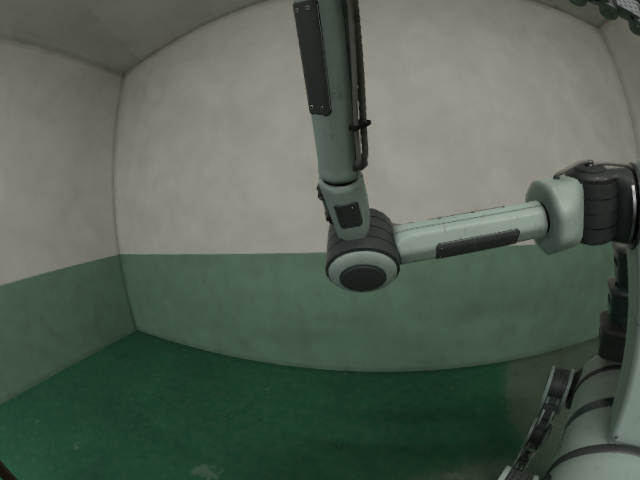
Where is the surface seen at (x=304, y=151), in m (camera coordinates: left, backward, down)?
(0.087, -1.330, -0.497)

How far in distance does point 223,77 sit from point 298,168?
0.910 metres

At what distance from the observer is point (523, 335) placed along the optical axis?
1159 millimetres

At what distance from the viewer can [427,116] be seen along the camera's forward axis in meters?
1.148

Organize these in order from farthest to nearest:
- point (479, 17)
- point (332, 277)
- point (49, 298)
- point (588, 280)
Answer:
point (49, 298) → point (588, 280) → point (479, 17) → point (332, 277)

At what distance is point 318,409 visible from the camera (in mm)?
1122

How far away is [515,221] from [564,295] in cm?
168.4

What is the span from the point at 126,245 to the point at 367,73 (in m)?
2.377

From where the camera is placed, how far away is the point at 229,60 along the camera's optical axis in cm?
134.7

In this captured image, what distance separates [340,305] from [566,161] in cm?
173.9

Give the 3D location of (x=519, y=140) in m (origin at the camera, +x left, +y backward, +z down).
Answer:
(-1.157, -1.028, -0.577)

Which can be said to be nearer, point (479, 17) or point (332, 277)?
point (332, 277)

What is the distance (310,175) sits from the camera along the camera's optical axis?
4.404 feet

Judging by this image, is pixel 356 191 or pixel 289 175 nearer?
pixel 356 191

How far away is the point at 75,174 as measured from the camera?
1325mm

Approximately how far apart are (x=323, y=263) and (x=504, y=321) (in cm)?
120.7

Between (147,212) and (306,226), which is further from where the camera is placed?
(147,212)

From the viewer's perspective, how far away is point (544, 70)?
87.0 cm

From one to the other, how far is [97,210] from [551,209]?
2.687 metres

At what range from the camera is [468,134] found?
1107mm

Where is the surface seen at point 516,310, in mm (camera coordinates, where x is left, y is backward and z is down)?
(-1222, -1159, 438)

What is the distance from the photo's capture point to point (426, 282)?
50.27 inches

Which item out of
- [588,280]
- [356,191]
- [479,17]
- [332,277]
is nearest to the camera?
[356,191]
